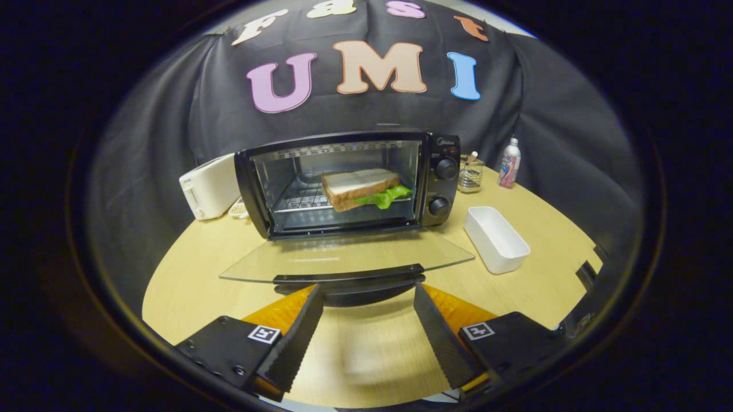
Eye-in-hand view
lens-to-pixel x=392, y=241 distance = 0.32 metres
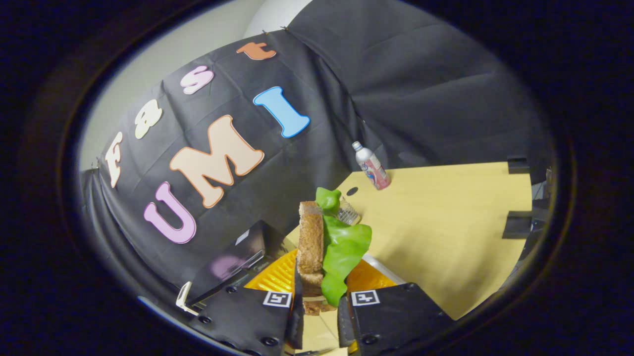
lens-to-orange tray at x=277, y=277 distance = 0.09 metres
